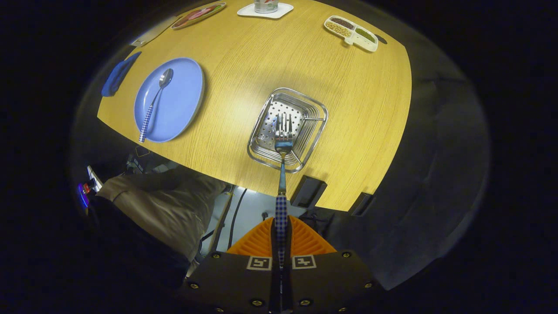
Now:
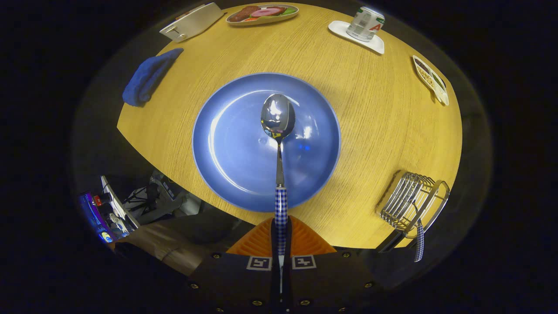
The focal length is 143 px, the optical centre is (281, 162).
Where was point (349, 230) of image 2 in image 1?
[234, 163]
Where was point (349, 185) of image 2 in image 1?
[221, 118]
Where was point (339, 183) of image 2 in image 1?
[213, 117]
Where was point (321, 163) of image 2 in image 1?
[194, 103]
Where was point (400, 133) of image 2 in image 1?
[277, 71]
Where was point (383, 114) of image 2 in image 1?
[257, 60]
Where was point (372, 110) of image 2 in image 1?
[244, 60]
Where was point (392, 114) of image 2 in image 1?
[268, 59]
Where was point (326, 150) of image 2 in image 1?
[197, 95]
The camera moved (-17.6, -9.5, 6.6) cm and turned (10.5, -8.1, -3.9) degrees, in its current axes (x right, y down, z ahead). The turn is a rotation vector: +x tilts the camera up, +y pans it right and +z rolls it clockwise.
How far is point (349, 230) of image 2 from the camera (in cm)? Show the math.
In image 1: (234, 163)
Lens distortion: too large to triangulate
Depth ≈ 20.9 cm
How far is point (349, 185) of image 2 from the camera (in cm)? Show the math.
In image 1: (221, 118)
Lens distortion: too large to triangulate
Depth ≈ 20.1 cm
